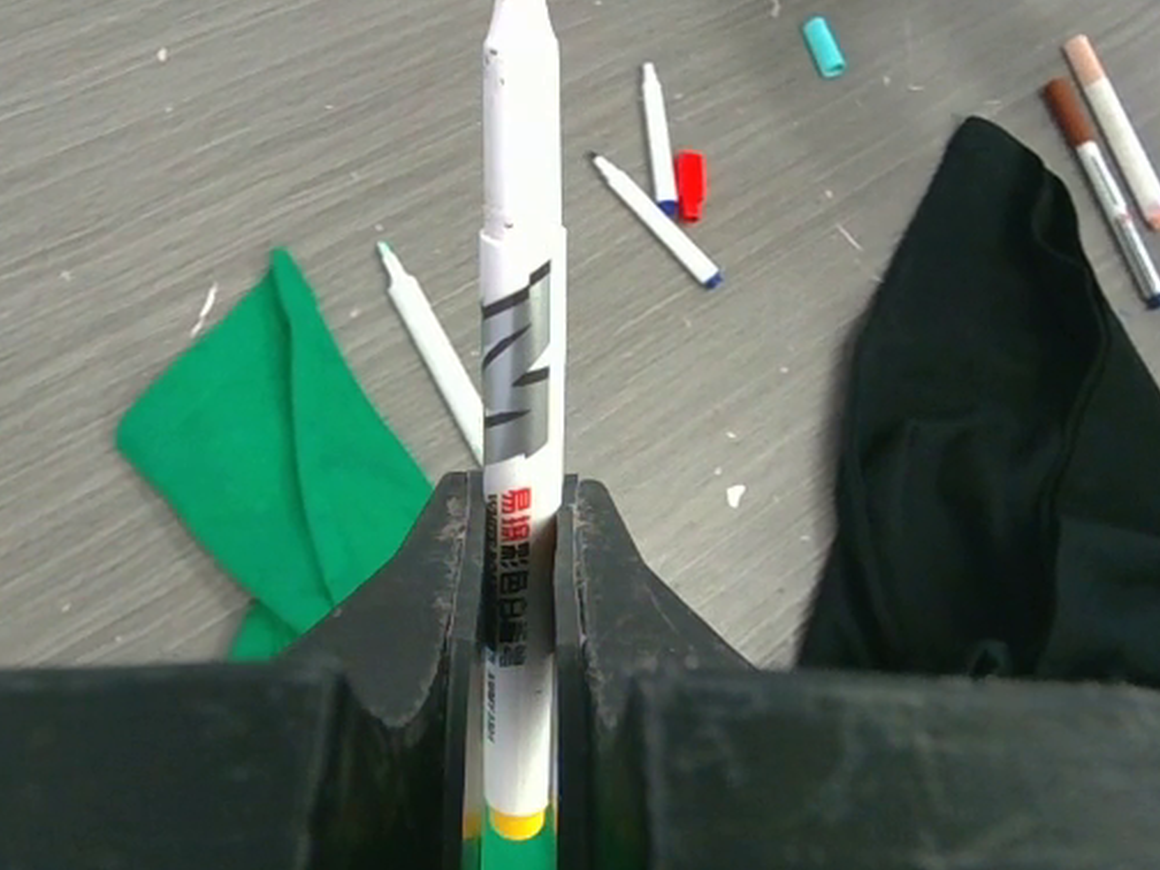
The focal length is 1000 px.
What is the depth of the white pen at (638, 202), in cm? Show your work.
Actual size ≈ 8.5 cm
Edges: (592, 155), (717, 284)
Size in pixels = √((717 − 592)² + (284 − 155)²) = 180 px
Depth = focal length × actual size / size in pixels = 1000 × 8.5 / 180 = 47.2 cm
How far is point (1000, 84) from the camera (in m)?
0.558
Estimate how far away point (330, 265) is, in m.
0.427
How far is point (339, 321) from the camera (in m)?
0.420
